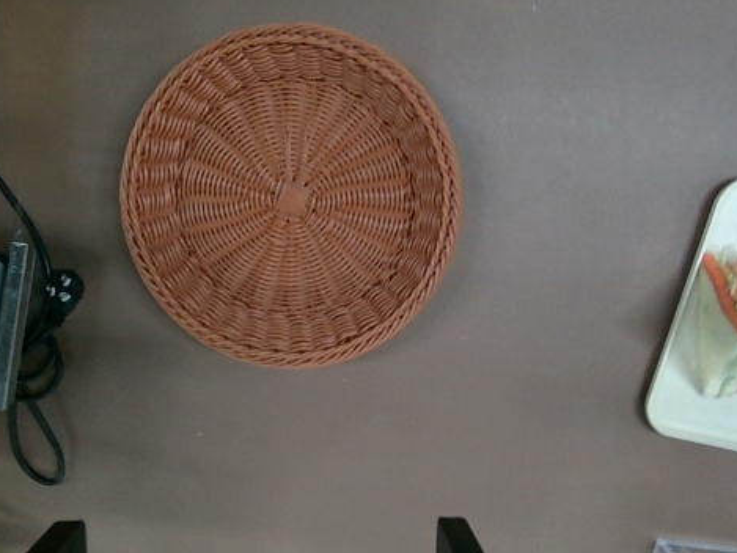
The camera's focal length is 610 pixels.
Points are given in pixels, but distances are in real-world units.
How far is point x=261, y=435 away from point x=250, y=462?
Approximately 3.2 cm
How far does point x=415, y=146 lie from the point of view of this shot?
Approximately 53.9 cm
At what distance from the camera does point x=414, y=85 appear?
Approximately 50.8 cm
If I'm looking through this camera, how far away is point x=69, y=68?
Approximately 54.3 cm
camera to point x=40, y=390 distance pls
Approximately 59.2 cm
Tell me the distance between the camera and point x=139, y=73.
Approximately 54.6 cm
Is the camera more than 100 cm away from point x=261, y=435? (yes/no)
No
